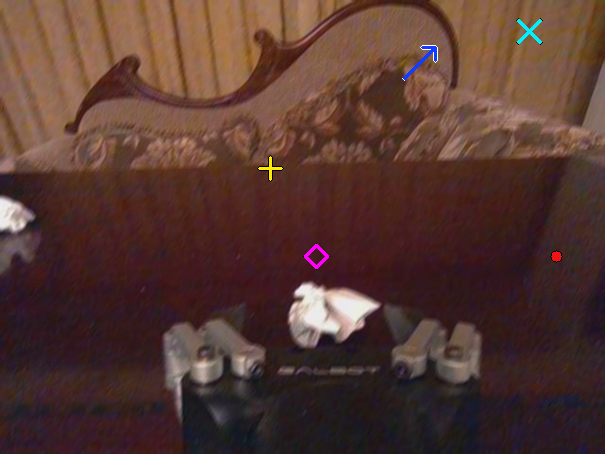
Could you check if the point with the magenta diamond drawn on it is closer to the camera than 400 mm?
Yep.
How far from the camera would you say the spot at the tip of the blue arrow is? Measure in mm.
1458
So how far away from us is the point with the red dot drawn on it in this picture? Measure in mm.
303
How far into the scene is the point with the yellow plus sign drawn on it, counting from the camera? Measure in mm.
493
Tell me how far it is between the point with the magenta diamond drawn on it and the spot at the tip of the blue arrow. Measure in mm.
1466
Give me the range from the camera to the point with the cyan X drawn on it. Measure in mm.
1922
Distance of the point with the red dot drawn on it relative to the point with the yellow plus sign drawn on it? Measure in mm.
330
